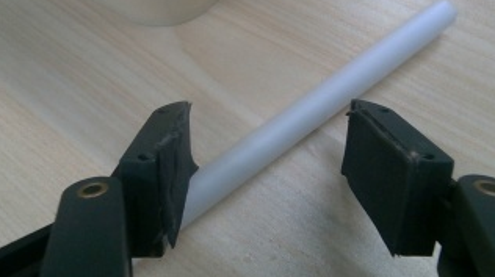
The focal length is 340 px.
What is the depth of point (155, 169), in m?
0.068
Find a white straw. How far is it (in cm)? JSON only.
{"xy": [223, 176], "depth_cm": 10.6}
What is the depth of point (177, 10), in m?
0.134
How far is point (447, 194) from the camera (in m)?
0.068
